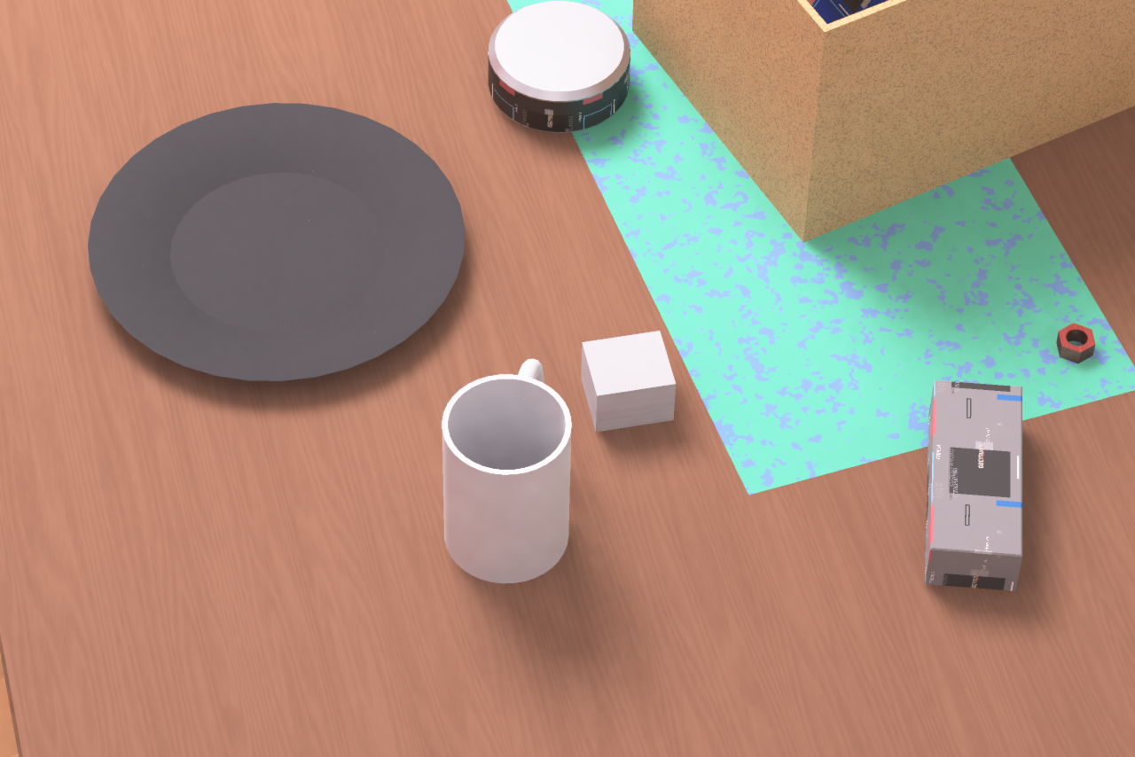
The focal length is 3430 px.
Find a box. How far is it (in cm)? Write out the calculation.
Location: (974, 486)
Endpoints: (927, 484), (1021, 486)
Span in pixels = √((1021 − 927)² + (486 − 484)²) = 94 px
Actual span ≈ 5.0 cm
Distance from the camera = focal length × actual span ÷ span in pixels = 3430 × 5.0 ÷ 94 = 182.4 cm
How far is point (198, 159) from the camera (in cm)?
201.4
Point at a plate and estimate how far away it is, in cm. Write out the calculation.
Location: (276, 242)
Endpoints: (88, 241), (464, 241)
Span in pixels = 464 − 88 = 376 px
Actual span ≈ 21.5 cm
Distance from the camera = focal length × actual span ÷ span in pixels = 3430 × 21.5 ÷ 376 = 196.1 cm
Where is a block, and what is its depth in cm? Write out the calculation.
Location: (628, 381)
Endpoints: (583, 388), (672, 374)
Span in pixels = √((672 − 583)² + (388 − 374)²) = 90 px
Actual span ≈ 5.0 cm
Distance from the camera = focal length × actual span ÷ span in pixels = 3430 × 5.0 ÷ 90 = 190.6 cm
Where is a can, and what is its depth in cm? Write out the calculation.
Location: (559, 66)
Endpoints: (489, 66), (630, 66)
Span in pixels = 630 − 489 = 141 px
Actual span ≈ 8.4 cm
Distance from the camera = focal length × actual span ÷ span in pixels = 3430 × 8.4 ÷ 141 = 204.3 cm
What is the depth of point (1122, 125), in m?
2.059
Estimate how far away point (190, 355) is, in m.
1.913
